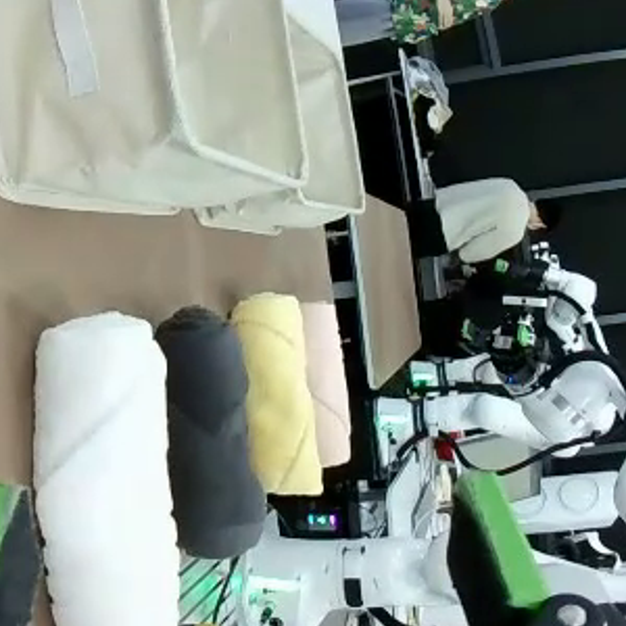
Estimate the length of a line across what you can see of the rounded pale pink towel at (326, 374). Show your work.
Real size ≈ 20.6 cm
Edge pixels: (317, 303), (338, 465)
Apparent size = √((338 - 317)² + (465 - 303)²) = 163 px
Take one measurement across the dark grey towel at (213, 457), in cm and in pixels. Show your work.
Real size ≈ 20.6 cm
Edge pixels: (197, 308), (225, 557)
Apparent size = √((225 - 197)² + (557 - 308)²) = 251 px
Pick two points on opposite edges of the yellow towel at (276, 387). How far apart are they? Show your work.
Real size ≈ 21.1 cm
Edge pixels: (263, 294), (292, 492)
Apparent size = √((292 - 263)² + (492 - 294)²) = 200 px
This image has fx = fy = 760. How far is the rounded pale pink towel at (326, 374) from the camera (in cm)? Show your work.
Depth = focal length · real size / apparent size = 760 · 20.6 / 163 = 96.0 cm
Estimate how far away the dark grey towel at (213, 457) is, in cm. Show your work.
Depth = focal length · real size / apparent size = 760 · 20.6 / 251 = 62.4 cm
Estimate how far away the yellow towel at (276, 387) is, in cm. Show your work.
Depth = focal length · real size / apparent size = 760 · 21.1 / 200 = 80.2 cm
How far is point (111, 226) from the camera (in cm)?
60.2
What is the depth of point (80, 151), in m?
0.446
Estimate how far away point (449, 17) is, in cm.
265.1
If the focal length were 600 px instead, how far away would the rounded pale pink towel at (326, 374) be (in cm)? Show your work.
Depth = focal length · real size / apparent size = 600 · 20.6 / 163 = 75.8 cm
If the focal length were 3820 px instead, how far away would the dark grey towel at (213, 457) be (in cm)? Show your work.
Depth = focal length · real size / apparent size = 3820 · 20.6 / 251 = 313.5 cm
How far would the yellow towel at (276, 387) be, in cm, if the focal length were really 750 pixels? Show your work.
Depth = focal length · real size / apparent size = 750 · 21.1 / 200 = 79.1 cm
